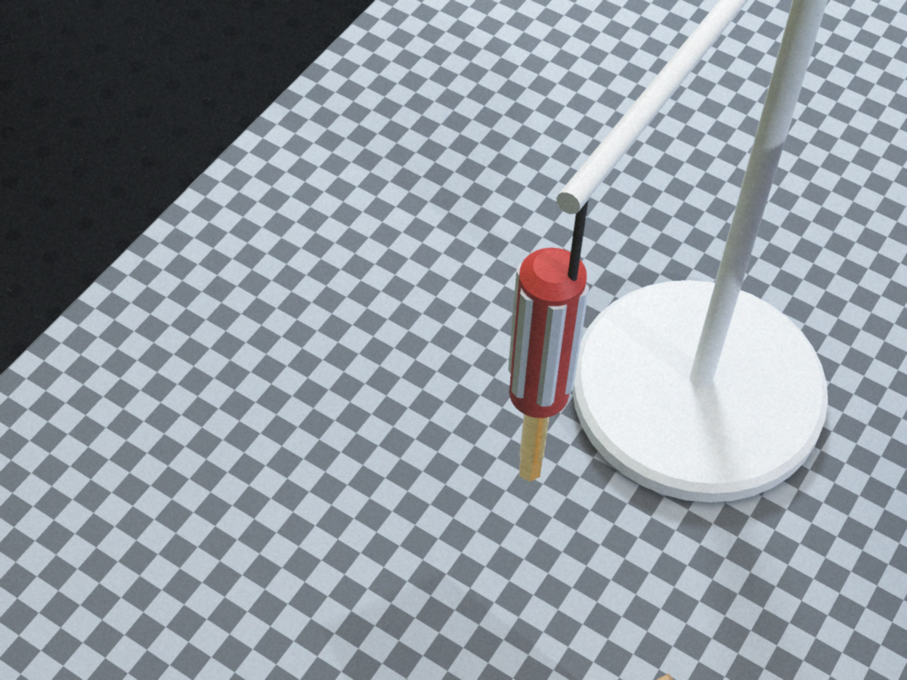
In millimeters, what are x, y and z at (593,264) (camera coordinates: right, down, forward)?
(67, -36, 682)

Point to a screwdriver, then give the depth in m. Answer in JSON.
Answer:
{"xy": [544, 346], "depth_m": 0.341}

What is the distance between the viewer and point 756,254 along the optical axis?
2.253 feet

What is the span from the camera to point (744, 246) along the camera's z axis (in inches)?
21.45

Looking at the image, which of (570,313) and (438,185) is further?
(438,185)

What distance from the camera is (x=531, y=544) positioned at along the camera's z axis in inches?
23.52

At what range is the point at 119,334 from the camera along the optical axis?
655 mm

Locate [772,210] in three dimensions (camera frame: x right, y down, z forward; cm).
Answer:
(15.6, -6.4, 70.3)

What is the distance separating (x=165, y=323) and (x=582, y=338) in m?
0.191

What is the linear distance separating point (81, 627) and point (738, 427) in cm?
28.5

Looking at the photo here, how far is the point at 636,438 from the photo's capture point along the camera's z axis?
24.06 inches

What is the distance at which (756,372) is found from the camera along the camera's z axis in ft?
2.071

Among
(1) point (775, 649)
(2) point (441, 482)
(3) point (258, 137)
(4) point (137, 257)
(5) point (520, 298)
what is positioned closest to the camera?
(5) point (520, 298)

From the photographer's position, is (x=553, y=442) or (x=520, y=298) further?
(x=553, y=442)

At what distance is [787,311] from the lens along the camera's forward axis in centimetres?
66.8

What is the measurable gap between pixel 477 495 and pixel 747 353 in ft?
0.451

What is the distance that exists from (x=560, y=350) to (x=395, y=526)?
27.2 cm

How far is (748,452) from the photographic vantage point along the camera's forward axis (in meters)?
0.608
